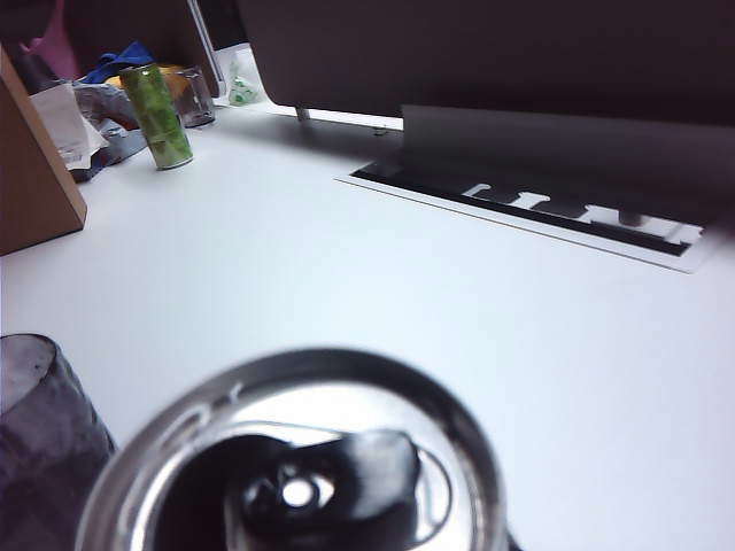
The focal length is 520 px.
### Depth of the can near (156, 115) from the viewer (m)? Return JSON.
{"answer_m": 0.747}

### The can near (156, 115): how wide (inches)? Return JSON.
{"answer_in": 2.0}

